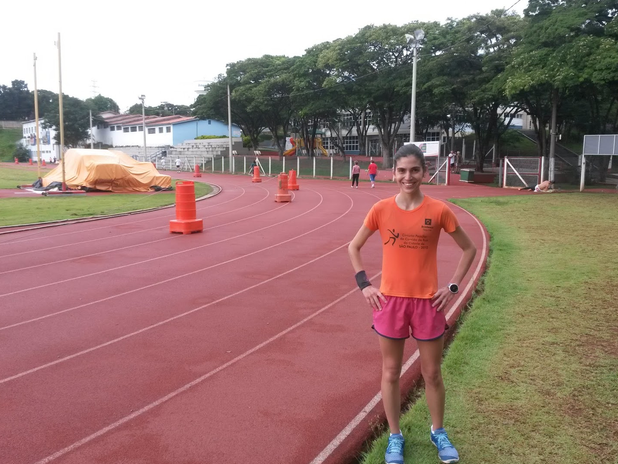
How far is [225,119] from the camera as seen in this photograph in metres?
58.5

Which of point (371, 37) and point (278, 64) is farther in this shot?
point (278, 64)

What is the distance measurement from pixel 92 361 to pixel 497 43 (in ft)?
100

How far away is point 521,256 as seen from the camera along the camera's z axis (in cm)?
940

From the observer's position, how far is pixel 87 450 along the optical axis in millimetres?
3510

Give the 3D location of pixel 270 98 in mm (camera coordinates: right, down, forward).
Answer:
(-3434, -12056, 46521)

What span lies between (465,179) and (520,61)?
25.3 ft

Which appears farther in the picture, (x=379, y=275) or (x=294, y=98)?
(x=294, y=98)

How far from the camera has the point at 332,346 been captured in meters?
5.41

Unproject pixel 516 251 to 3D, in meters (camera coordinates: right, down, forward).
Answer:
(3.89, 0.37, 9.86)

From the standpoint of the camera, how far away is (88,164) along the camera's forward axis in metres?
25.0

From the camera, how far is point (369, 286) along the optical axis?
10.5ft

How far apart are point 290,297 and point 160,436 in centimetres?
369

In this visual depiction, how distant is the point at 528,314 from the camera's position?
6.03 meters

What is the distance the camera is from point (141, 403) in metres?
4.18

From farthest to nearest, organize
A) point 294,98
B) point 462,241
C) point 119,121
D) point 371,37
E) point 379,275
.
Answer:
point 119,121, point 294,98, point 371,37, point 379,275, point 462,241

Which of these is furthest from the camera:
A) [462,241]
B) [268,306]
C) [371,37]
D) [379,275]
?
[371,37]

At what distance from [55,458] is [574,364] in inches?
165

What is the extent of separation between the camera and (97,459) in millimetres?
3400

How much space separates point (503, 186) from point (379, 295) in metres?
26.0

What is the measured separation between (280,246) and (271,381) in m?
6.62

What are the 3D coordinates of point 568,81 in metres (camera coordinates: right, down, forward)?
(10.90, -6.33, 22.08)

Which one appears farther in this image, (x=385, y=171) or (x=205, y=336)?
(x=385, y=171)
